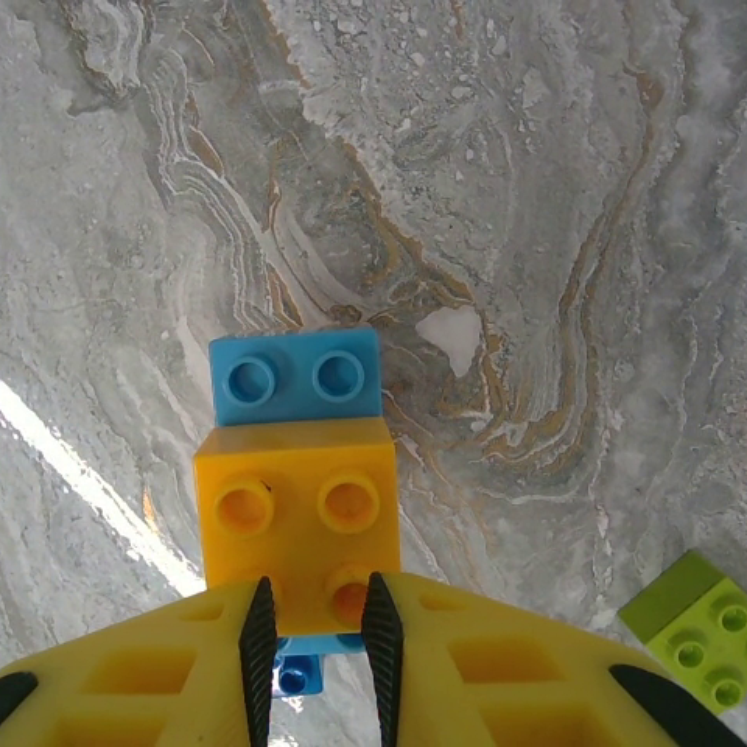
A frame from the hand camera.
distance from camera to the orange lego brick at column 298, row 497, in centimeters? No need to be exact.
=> 11 cm
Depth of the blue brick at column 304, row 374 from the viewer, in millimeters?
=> 125 mm
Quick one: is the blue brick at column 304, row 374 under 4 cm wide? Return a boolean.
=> True
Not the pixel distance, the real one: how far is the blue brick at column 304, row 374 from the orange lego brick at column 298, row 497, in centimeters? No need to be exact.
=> 3 cm
